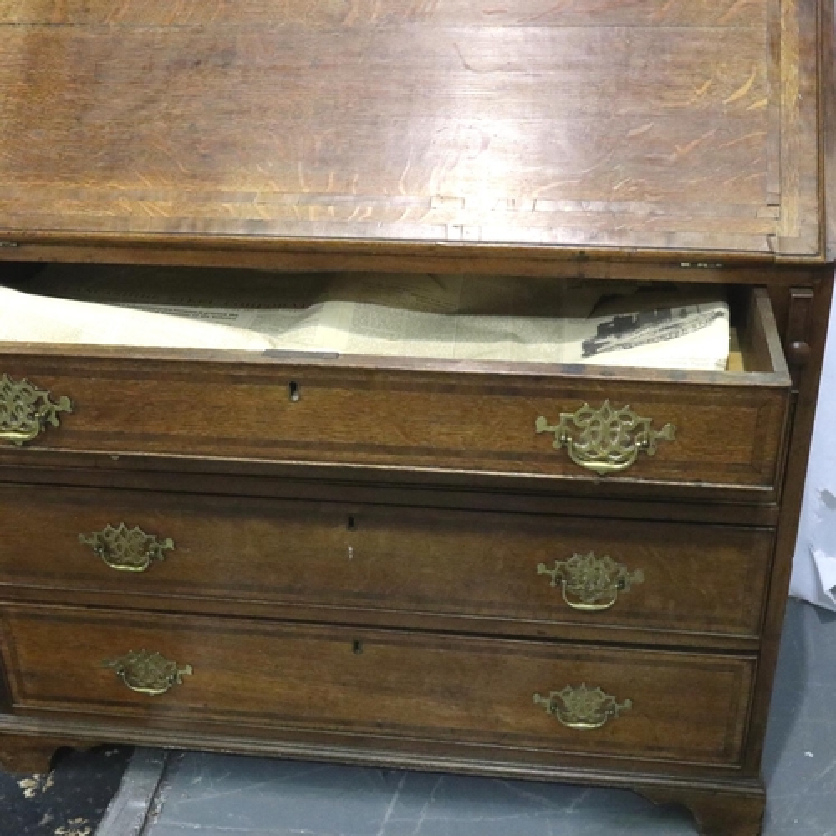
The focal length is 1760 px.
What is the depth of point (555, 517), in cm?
157.1
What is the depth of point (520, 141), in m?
1.57
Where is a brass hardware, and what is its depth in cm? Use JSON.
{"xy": [606, 437], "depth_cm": 146.2}
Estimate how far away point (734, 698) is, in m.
1.65
